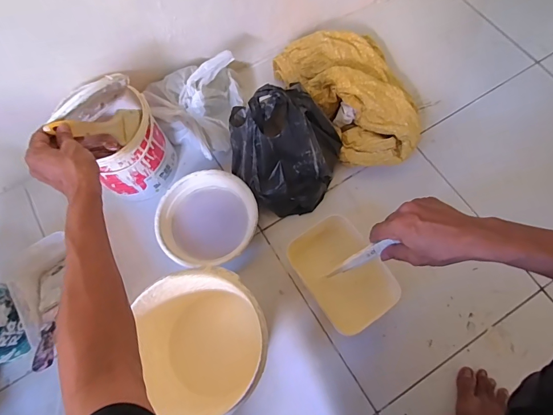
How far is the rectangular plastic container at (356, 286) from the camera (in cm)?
67.2
